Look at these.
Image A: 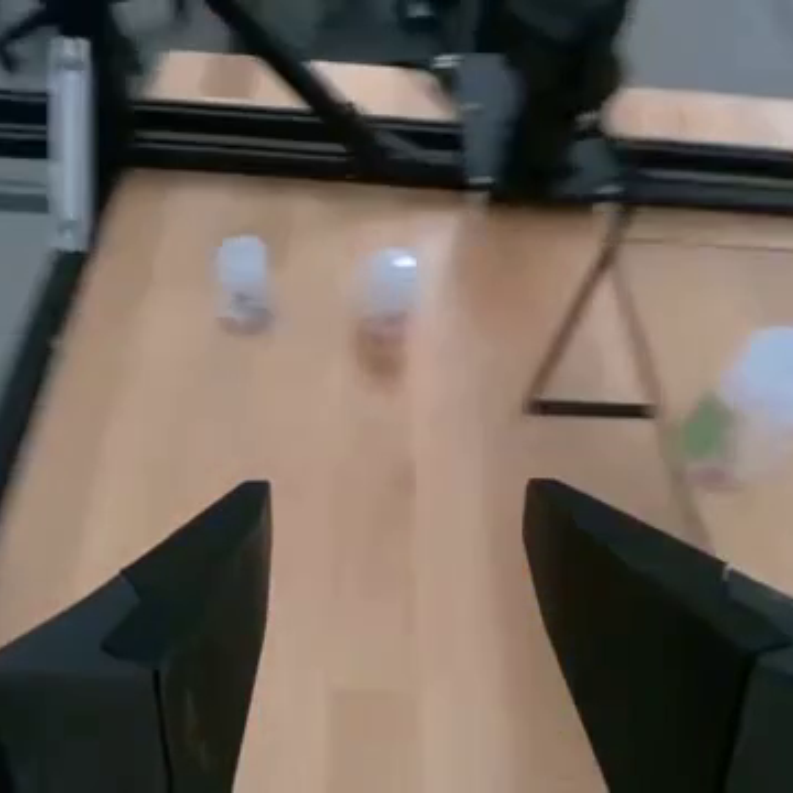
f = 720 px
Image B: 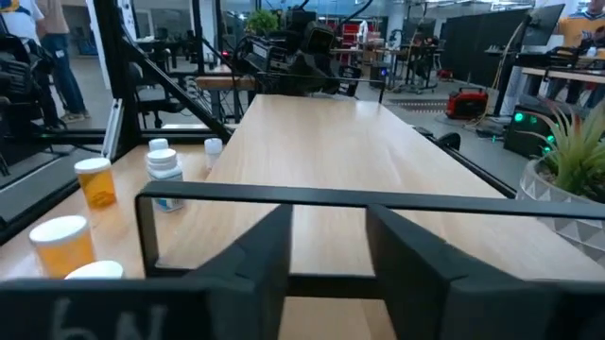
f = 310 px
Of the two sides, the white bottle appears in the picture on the left.
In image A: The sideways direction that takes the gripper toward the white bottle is left.
